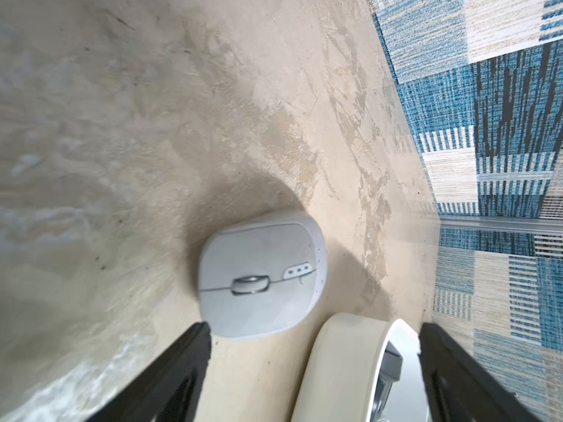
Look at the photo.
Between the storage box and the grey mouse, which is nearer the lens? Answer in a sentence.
The closer one is the grey mouse.
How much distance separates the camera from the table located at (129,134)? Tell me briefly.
Depth: 0.10 metres.
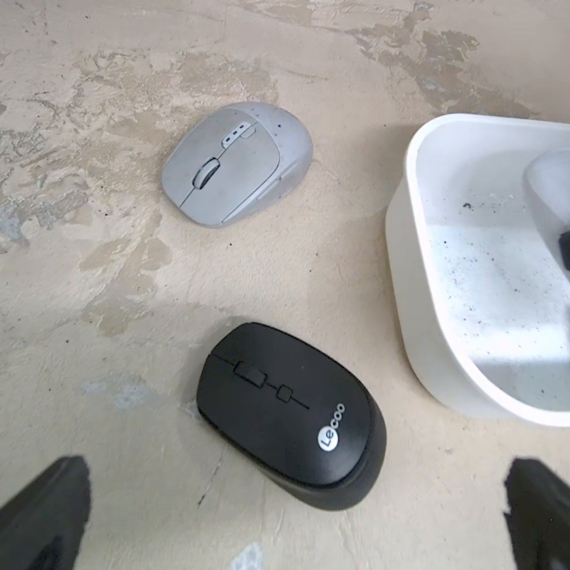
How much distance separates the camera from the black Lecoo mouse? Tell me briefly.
Depth: 0.20 metres.
